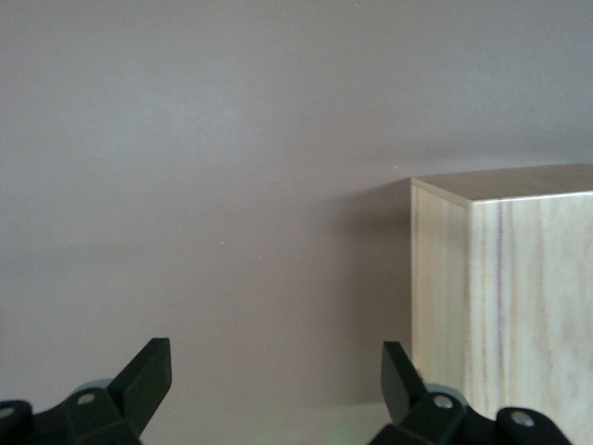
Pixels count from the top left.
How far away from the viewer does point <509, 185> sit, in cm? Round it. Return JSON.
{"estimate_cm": 42}
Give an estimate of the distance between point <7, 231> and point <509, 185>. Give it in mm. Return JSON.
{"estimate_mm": 758}
